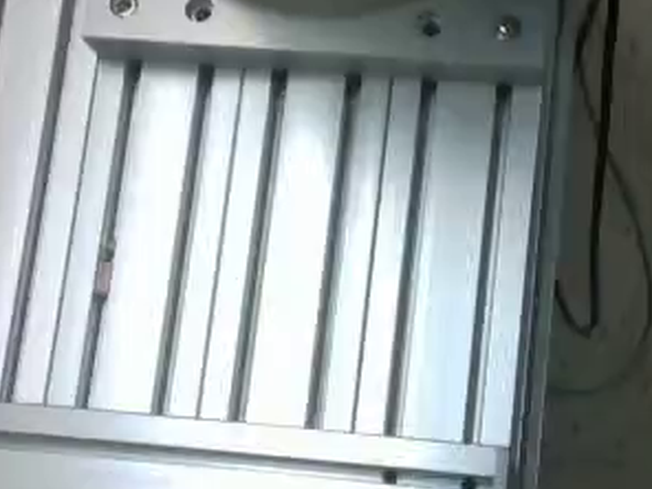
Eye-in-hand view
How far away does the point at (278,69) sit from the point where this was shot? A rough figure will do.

21 inches

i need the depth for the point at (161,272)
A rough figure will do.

21 inches

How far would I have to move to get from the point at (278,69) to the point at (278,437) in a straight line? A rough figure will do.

6 inches

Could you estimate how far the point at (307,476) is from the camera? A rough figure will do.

20 inches

